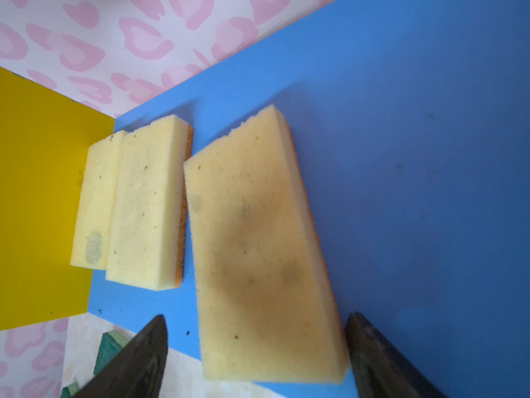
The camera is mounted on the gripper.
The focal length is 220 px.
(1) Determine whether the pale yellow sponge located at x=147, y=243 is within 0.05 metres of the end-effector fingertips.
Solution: No.
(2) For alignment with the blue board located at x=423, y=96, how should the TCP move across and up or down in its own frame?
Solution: 0.074 metres right and 0.082 metres up.
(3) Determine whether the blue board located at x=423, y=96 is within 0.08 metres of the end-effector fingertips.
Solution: No.
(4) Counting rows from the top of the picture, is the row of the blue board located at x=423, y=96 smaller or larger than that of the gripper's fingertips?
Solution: Smaller.
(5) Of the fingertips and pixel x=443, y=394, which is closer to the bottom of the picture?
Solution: Pixel x=443, y=394.
